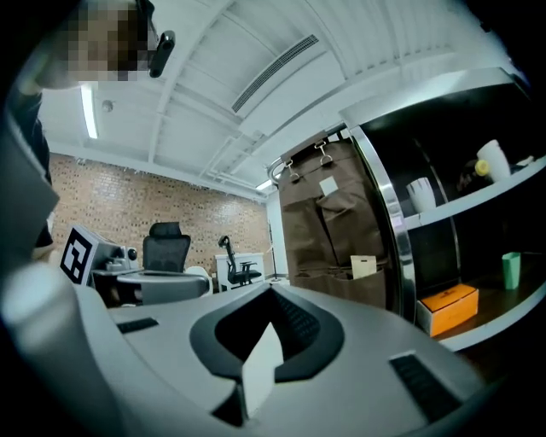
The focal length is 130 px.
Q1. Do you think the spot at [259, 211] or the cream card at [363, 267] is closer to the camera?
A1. cream card at [363, 267]

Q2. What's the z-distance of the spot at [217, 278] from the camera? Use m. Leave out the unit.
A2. 2.285

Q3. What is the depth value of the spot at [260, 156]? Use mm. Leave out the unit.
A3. 2640

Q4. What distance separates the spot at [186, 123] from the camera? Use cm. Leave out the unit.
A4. 161.6

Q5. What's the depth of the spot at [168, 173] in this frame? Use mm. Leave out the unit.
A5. 2205

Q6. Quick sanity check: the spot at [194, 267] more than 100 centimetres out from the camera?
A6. yes

